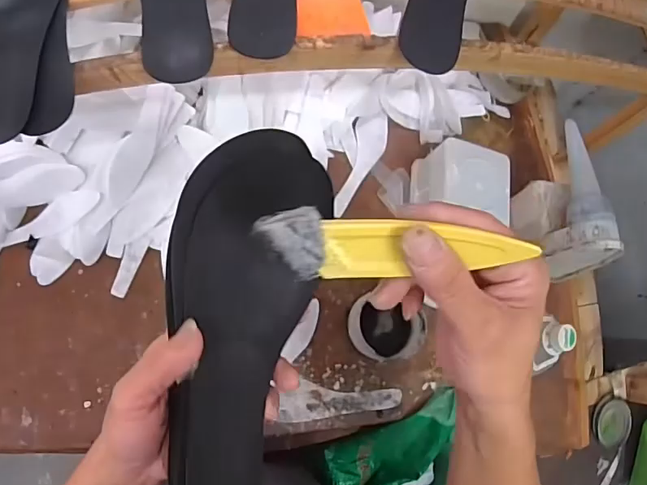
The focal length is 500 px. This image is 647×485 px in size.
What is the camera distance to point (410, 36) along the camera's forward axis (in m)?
0.372

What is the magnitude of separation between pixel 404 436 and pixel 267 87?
1.684ft

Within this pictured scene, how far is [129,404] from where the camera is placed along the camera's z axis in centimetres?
25.5

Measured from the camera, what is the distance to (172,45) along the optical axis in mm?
332

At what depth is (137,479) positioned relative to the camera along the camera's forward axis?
28.6 centimetres

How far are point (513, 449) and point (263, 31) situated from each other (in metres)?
0.324

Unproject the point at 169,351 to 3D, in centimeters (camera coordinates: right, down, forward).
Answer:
(-8.0, 5.8, 25.2)

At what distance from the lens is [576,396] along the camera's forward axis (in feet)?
2.363

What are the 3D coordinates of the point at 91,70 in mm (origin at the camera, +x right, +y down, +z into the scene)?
(-162, -132, 329)

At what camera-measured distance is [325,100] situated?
0.678m

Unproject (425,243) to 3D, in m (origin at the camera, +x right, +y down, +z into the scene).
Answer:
(0.047, 0.000, 0.228)

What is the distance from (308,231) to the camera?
240 mm

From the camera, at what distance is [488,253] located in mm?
236

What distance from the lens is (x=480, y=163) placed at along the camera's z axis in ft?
2.061
